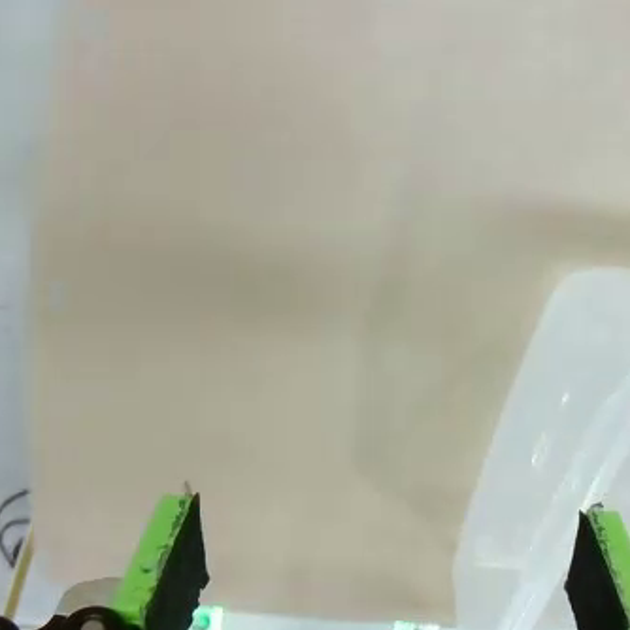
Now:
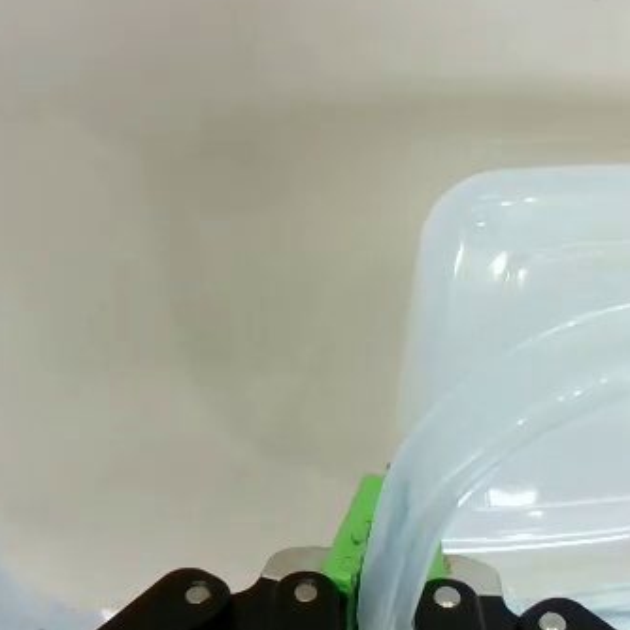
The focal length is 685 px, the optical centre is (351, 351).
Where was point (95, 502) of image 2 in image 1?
[169, 472]
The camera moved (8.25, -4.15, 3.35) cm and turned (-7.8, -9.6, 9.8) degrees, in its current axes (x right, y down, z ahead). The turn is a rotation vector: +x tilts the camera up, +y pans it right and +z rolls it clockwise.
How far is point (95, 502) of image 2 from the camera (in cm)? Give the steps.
In image 1: (169, 472)
Lens distortion: too large to triangulate
Depth by eye ≈ 26.5 cm
